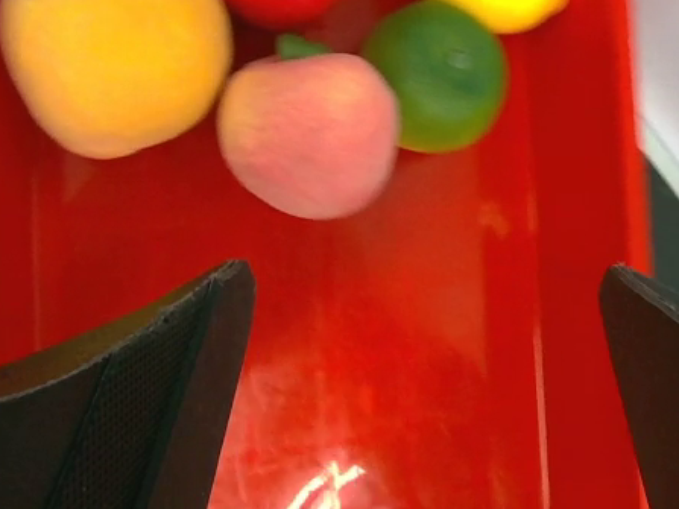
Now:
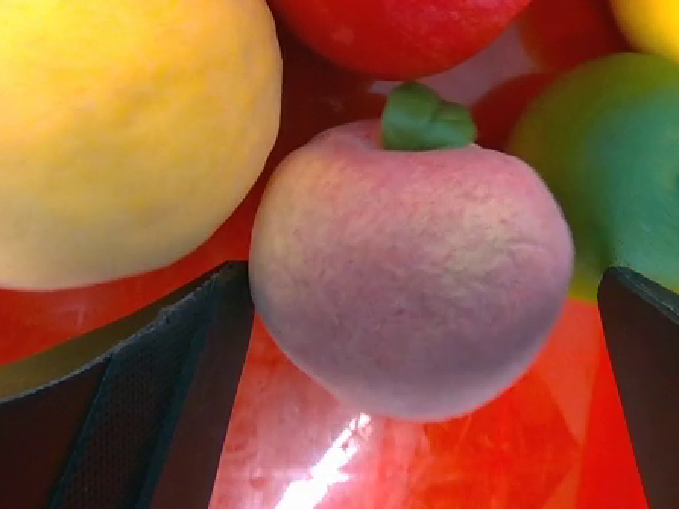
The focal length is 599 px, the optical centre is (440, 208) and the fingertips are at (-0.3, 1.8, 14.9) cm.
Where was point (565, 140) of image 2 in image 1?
[386, 46]
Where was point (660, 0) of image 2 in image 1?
out of view
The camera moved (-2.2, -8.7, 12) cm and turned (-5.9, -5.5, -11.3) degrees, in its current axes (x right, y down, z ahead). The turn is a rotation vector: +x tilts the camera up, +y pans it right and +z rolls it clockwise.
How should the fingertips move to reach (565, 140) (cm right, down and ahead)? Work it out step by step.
In image 1: (386, 46)
Lens distortion: small
Without the rotation = (386, 46) rotated by (5.9, 5.5, 11.3) degrees = (482, -24)
Disparity in y = -24 - 140 = -164 px
Pixels from centre = -24 - 208 = -232 px
Depth = (focal length · move down - pixels from centre · move ahead) / disparity = (599 · (-8.7) - (-232) · 12) / (-164) = (-5211.3 - (-2784)) / (-164) = -2427.3 / (-164) = 14.8 cm
Right of the camera = (x - centre x) · depth / focal length = (565 - 440) · 14.8 / 599 = 3.1 cm
Down from the camera = (y - centre y) · depth / focal length = (140 - 208) · 14.8 / 599 = -1.7 cm
Offset = (right, down, depth) - fingertips = (3.1, -1.7, 14.8) - (-0.3, 1.8, 14.9) = (3.4, -3.5, -0.1) cm
Between the fingers? no
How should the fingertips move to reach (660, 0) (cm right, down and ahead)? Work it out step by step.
In image 1: out of view, so can't triangulate
Depth ≈ 16.6 cm
Right of the camera = (x - centre x) · depth / focal length = (660 - 440) · 16.6 / 599 = 6.1 cm
Down from the camera = (y - centre y) · depth / focal length = (0 - 208) · 16.6 / 599 = -5.8 cm
Offset = (right, down, depth) - fingertips = (6.1, -5.8, 16.6) - (-0.3, 1.8, 14.9) = (6.4, -7.6, 1.7) cm
Between the fingers? no
